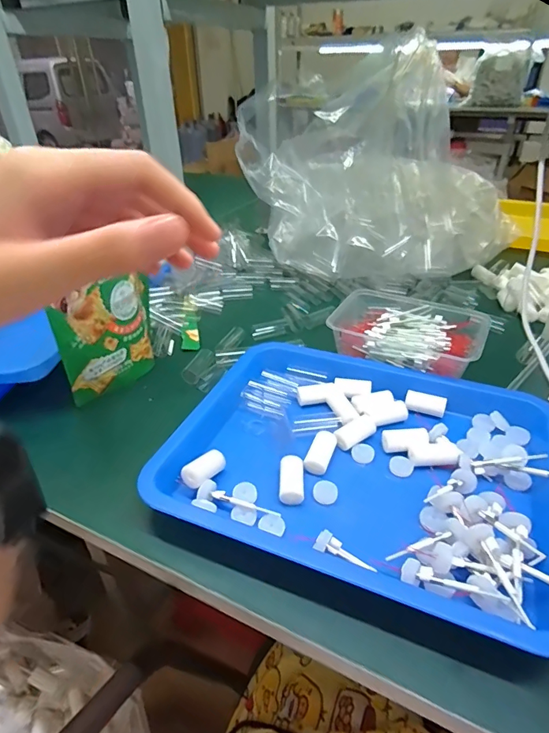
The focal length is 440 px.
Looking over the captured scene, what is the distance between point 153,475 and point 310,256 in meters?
0.456

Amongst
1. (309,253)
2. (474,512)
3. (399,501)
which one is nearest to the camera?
(474,512)

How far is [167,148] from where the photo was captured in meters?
0.638

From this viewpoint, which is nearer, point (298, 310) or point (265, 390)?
point (265, 390)

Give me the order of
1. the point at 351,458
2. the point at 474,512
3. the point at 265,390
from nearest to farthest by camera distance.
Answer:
the point at 474,512, the point at 351,458, the point at 265,390

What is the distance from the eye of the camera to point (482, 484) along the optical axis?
0.394 m

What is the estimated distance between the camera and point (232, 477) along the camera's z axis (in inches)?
15.60

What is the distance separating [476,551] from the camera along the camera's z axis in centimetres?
32.5

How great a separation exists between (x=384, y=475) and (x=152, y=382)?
29.0cm

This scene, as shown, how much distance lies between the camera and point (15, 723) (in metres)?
0.578

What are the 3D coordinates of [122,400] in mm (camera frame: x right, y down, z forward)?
(-175, 39, 509)

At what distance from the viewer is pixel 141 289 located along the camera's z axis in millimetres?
552

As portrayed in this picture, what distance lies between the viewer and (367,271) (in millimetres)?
707

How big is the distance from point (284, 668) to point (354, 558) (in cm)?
26.8

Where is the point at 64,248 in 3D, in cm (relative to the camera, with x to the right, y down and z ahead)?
(-7.1, -4.0, 15.1)

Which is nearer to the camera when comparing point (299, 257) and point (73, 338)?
point (73, 338)

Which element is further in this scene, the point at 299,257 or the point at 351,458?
the point at 299,257

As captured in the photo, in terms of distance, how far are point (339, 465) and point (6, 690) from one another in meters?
0.570

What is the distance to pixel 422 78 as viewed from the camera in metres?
0.697

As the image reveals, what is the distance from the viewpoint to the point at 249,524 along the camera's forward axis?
356 millimetres

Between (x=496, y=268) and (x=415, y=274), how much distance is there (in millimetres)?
151

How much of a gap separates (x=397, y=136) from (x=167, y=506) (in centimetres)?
68.1

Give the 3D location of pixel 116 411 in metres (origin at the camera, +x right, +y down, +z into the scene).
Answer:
(-0.177, 0.050, 0.495)
